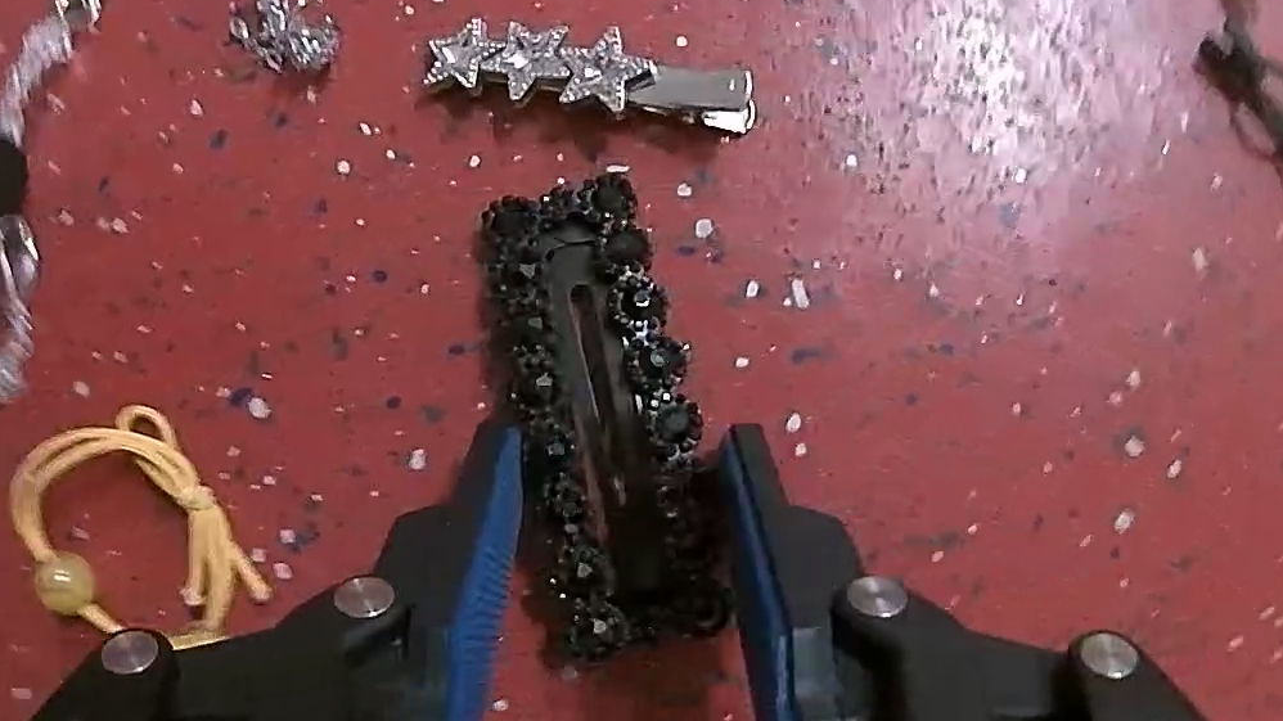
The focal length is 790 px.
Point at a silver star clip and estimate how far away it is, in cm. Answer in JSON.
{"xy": [604, 72], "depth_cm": 13.8}
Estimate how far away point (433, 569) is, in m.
0.083
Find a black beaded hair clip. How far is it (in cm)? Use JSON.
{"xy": [597, 374], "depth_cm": 13.0}
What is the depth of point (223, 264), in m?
0.144
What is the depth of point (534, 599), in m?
0.125
